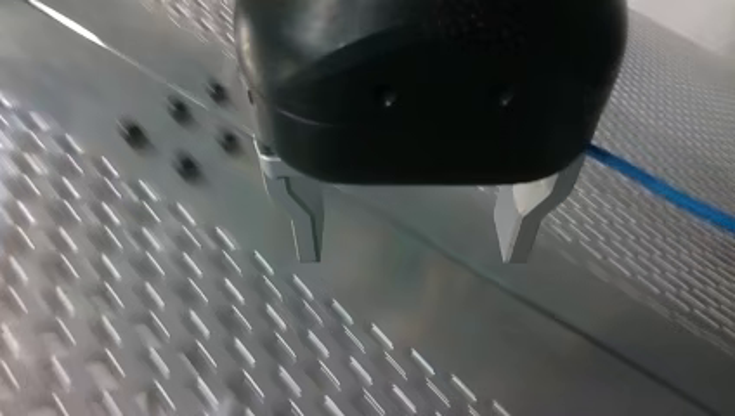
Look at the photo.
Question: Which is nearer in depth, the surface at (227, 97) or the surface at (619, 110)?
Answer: The surface at (227, 97), it seems.

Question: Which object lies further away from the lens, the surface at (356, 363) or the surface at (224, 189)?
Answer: My answer is the surface at (224, 189).

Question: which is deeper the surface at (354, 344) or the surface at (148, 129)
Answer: That's the surface at (148, 129).

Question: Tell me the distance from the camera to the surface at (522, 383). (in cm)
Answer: Around 22.6 centimetres.

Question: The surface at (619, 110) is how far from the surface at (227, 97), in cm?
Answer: Roughly 36.7 centimetres in a straight line.

